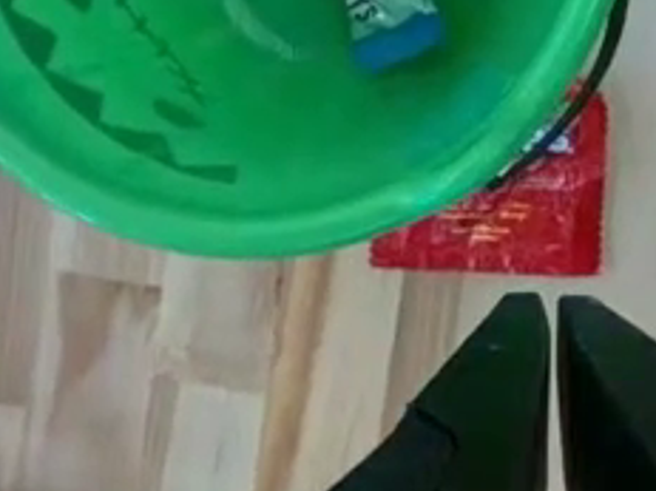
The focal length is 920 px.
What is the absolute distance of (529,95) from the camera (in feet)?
0.626

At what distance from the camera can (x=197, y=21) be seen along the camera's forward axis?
0.314 metres

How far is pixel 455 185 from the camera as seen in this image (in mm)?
191

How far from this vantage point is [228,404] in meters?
0.363

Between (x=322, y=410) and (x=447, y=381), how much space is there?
28.1cm

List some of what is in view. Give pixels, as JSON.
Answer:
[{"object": "red packet", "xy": [506, 200]}]

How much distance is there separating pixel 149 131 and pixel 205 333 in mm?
126

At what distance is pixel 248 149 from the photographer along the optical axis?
26.2cm

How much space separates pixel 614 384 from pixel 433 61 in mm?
236

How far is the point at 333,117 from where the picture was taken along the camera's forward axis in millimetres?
300

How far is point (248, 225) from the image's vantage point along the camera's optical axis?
0.679ft

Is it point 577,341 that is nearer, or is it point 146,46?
point 577,341

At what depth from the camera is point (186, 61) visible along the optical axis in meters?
0.304

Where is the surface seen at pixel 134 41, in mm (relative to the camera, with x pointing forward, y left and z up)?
(286, 57, 62)

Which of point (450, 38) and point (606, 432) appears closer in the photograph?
point (606, 432)

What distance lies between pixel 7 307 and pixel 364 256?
0.136 m

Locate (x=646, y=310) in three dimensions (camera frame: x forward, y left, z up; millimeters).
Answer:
(330, -117, -24)

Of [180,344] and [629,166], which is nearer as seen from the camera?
[629,166]
